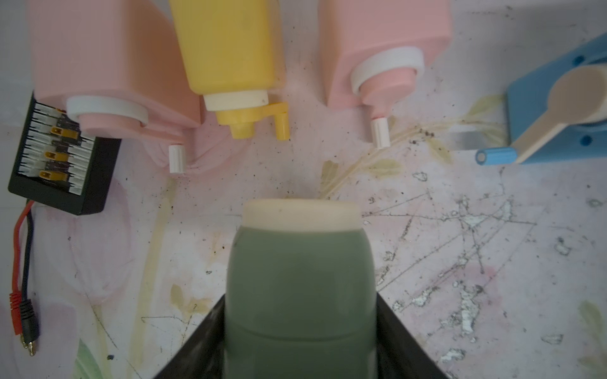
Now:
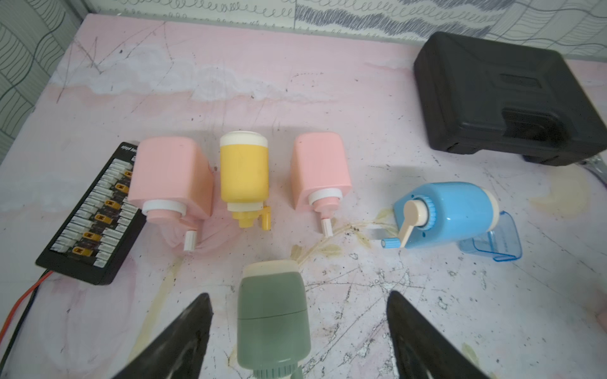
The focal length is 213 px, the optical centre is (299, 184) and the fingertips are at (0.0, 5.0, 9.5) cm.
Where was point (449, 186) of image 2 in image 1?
out of view
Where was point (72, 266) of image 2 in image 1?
[47, 194]
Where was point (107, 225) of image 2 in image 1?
[73, 140]
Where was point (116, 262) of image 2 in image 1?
[97, 188]
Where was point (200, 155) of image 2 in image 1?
[150, 9]
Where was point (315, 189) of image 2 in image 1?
[368, 52]
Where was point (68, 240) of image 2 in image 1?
[34, 162]
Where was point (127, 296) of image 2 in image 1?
[124, 225]
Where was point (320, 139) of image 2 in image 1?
out of view
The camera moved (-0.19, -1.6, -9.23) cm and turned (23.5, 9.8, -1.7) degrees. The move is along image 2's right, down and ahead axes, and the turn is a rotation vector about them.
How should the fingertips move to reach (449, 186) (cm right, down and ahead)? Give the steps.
In image 1: out of view, so can't triangulate
Estimated depth ≈ 21.5 cm
Right of the camera = (x − centre x) × depth ÷ focal length = (449 − 299) × 21.5 ÷ 213 = 15.1 cm
Down from the camera = (y − centre y) × depth ÷ focal length = (186 − 184) × 21.5 ÷ 213 = 0.2 cm
Offset = (right, down, depth) − fingertips = (15.1, 0.2, 21.5) − (0.0, 5.0, 9.5) = (15.1, -4.8, 12.0) cm
If I closed now, would that point be between the fingertips? no
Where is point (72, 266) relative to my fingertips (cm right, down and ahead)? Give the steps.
In image 1: (47, 194)
Lens distortion: small
Without the rotation = (47, 194) rotated by (-23.5, -9.8, 1.7) degrees = (-110, 295)
Disparity in x = -110 − 72 = -182 px
Pixels from centre = -110 − 299 = -409 px
Depth = (focal length × move right − pixels from centre × move ahead) ÷ disparity = (213 × (-0.19) − (-409) × (-9.23)) ÷ (-182) = (-40.47 − 3775.07) ÷ (-182) = -3815.54 ÷ (-182) = 21.0 cm
Right of the camera ≈ -22.5 cm
Down from the camera ≈ 7.7 cm
Offset = (right, down, depth) − fingertips = (-22.5, 7.7, 21.0) − (0.0, 5.0, 9.5) = (-22.5, 2.7, 11.5) cm
If I closed now, would that point be between the fingertips? no
